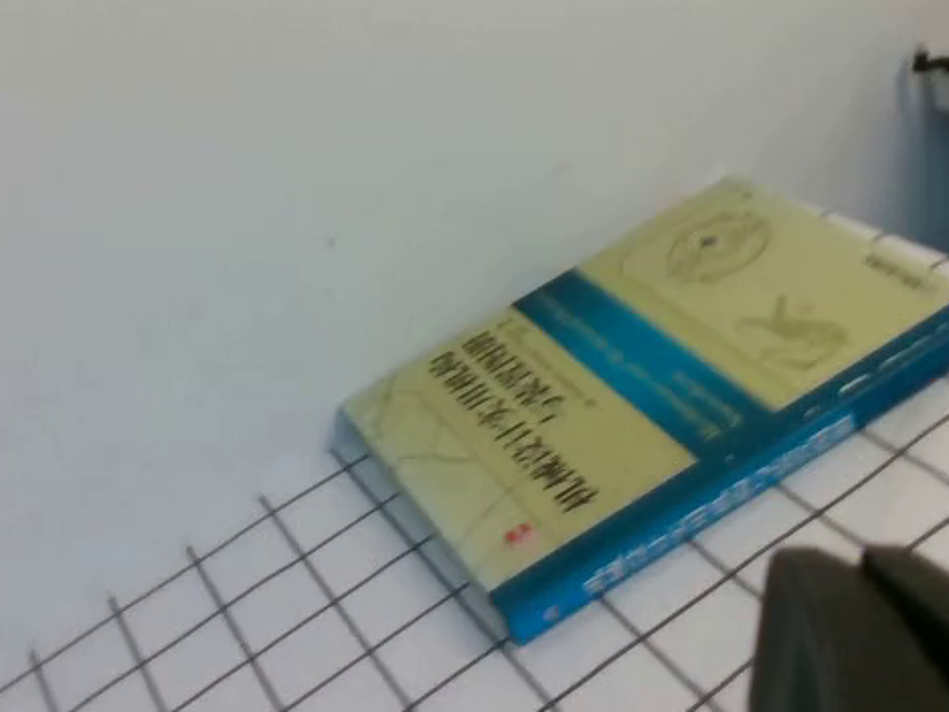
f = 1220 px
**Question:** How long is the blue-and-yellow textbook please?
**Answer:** 27.0 cm.

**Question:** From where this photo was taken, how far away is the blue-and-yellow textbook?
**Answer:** 60.2 cm.

